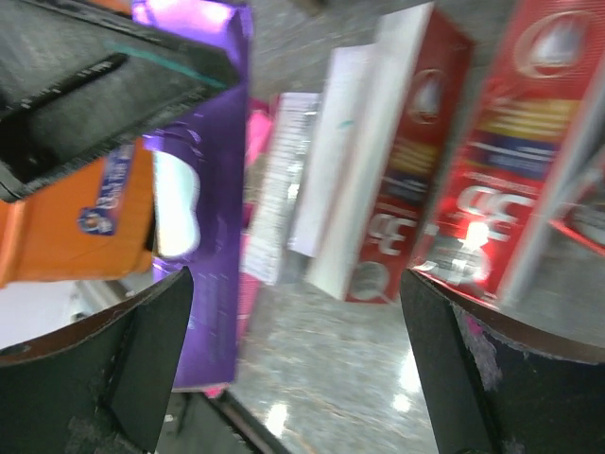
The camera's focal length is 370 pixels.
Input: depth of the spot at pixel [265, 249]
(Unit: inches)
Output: Looks like 13.0in.
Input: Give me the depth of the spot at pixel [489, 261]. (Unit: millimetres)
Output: About 211mm.
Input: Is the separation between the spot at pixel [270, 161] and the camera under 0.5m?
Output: Yes
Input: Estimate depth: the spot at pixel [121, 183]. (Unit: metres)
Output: It's 0.447m away.
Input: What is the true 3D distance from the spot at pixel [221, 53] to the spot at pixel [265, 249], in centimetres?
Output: My estimate is 21.3cm.
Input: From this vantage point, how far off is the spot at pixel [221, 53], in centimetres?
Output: Around 13.3cm.
